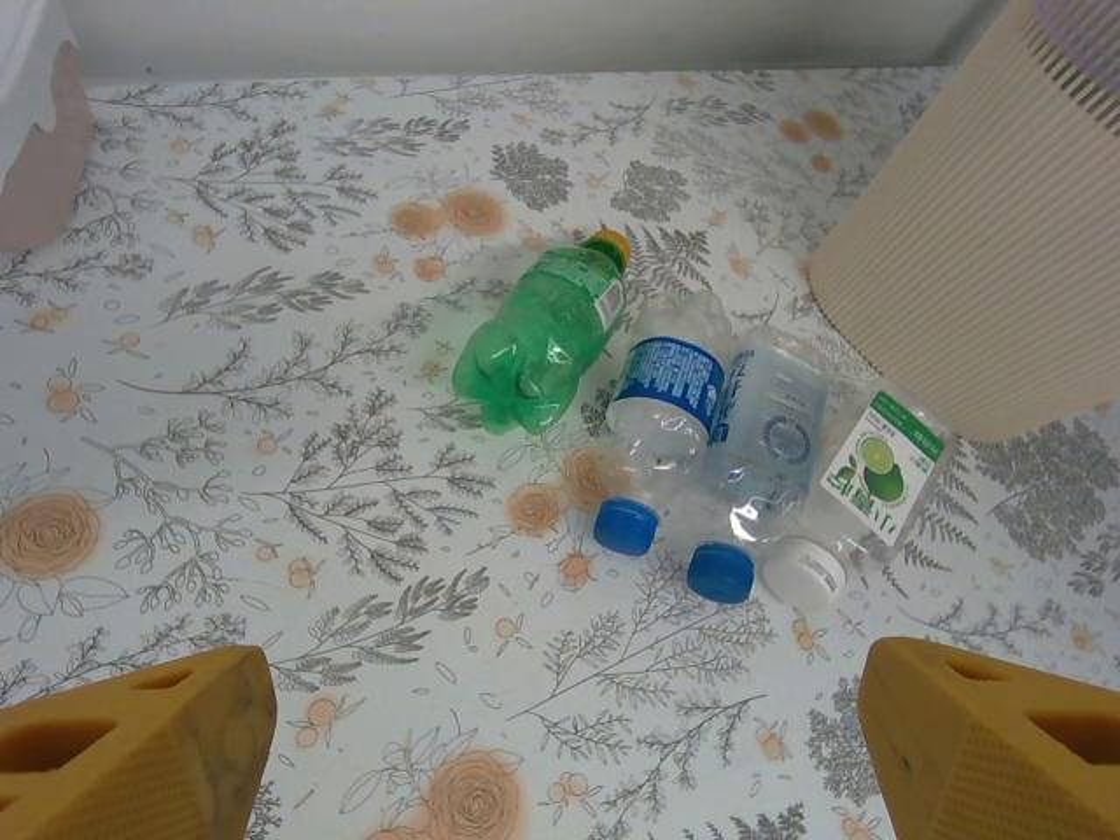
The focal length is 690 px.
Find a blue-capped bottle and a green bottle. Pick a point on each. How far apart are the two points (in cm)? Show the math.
Blue-capped bottle: at (662, 406), depth ≈ 35.8 cm
Green bottle: at (522, 363), depth ≈ 33.2 cm
Gap in the image plane ≈ 7.4 cm
Depth gap = 35.8 − 33.2 = 2.6 cm
Straight-line distance = √(gap in the image plane² + depth gap²) = √(7.4² + 2.6²) = 7.8 cm
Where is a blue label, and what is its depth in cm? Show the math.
Location: (671, 371)
Edge pixels: (626, 362), (718, 393)
Size in pixels = √((718 − 626)² + (393 − 362)²) = 97 px
Actual size ≈ 5.2 cm
Depth = focal length × actual size ÷ size in pixels = 690 × 5.2 ÷ 97 = 37.0 cm
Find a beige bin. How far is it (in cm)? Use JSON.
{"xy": [44, 109], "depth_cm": 32.0}
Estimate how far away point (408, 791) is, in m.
0.29
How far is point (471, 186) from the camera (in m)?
0.46
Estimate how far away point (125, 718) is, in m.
0.07
